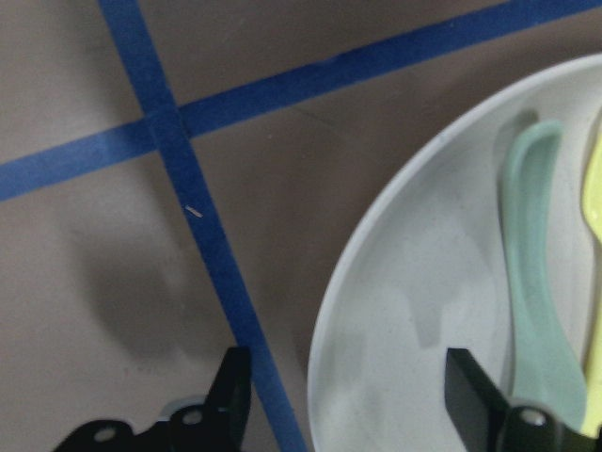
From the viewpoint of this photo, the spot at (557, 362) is 7.6 in away.
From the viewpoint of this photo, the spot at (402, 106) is 6.0 in away.
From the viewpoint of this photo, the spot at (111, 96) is 5.2 in away.
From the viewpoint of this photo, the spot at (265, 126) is 5.7 in away.
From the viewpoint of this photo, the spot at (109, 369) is 6.2 in away.
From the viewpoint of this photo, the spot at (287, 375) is 6.9 in away.
